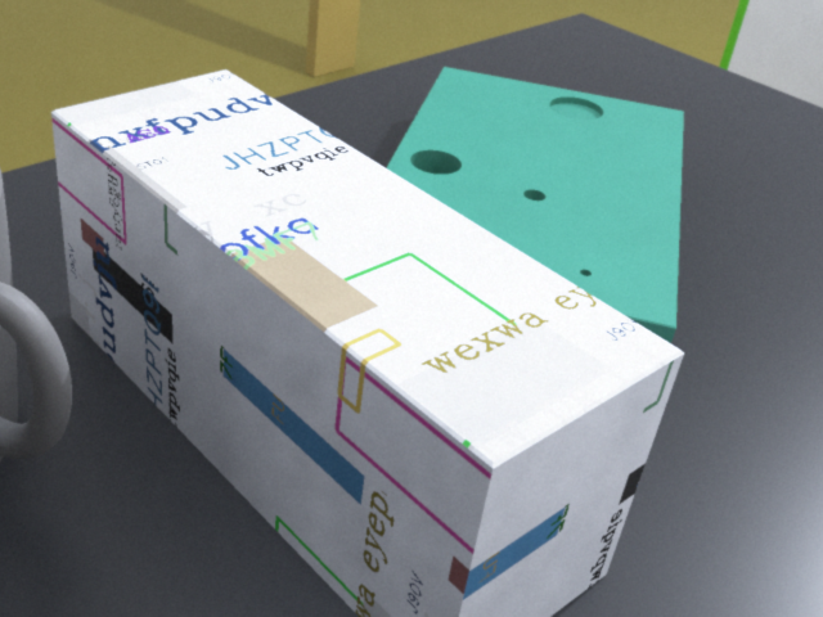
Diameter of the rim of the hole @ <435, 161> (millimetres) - 22 mm
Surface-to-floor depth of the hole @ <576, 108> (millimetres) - 3 mm
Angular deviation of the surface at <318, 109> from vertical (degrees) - 90 degrees
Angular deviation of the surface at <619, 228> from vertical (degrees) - 90 degrees
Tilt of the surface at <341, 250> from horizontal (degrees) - 0 degrees
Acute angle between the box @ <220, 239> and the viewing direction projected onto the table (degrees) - 48 degrees
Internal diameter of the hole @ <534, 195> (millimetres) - 9 mm
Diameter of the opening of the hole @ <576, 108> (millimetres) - 26 mm
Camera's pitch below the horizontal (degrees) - 35 degrees
